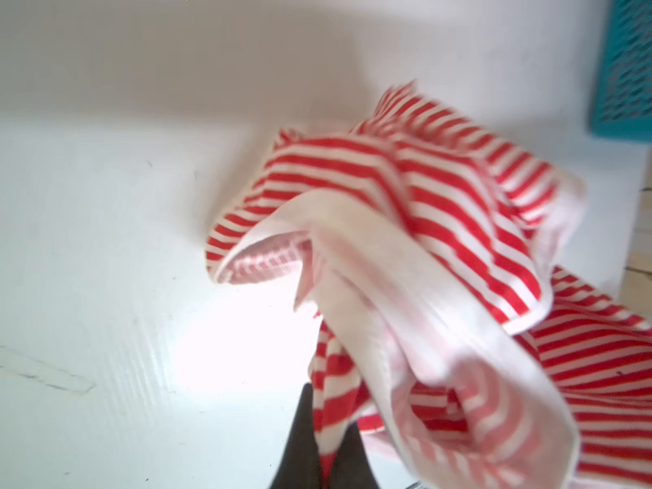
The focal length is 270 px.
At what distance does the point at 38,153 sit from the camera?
0.158m

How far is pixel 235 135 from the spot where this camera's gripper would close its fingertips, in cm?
17.1

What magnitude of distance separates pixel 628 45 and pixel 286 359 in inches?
19.41

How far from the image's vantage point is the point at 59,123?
0.158m

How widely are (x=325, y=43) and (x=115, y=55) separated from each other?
0.137 m

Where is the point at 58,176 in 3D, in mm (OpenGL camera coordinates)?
(-161, 39, -163)

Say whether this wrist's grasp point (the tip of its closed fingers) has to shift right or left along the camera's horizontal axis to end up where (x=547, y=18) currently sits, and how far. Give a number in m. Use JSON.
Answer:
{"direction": "right", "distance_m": 0.235}

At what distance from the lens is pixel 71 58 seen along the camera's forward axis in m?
0.155

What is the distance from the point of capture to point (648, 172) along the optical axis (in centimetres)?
44.4

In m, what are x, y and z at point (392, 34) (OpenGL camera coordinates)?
(0.055, 0.161, -0.224)

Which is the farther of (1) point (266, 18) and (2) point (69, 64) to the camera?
(1) point (266, 18)

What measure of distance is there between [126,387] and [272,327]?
0.371 feet

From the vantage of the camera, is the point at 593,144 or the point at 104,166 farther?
the point at 593,144

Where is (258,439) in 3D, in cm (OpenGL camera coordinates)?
(-6.4, -17.3, -25.9)

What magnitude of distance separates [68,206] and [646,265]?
81.9 centimetres

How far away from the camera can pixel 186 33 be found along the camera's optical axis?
172 mm

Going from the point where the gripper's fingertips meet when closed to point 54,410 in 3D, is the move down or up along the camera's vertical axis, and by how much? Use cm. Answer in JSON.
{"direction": "down", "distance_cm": 5.8}

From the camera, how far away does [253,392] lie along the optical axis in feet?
0.807

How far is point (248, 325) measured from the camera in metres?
0.229

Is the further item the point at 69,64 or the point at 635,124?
the point at 635,124

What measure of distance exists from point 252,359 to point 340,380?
188 mm

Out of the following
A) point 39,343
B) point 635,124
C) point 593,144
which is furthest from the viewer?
point 593,144

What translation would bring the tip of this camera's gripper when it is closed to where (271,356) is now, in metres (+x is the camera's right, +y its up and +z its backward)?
(-0.048, -0.043, -0.150)

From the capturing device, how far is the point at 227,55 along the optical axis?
18.2 cm

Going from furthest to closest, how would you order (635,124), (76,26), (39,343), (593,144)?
1. (593,144)
2. (635,124)
3. (39,343)
4. (76,26)

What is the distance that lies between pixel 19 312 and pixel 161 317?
3.08 inches

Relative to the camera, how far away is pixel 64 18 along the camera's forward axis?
0.493 ft
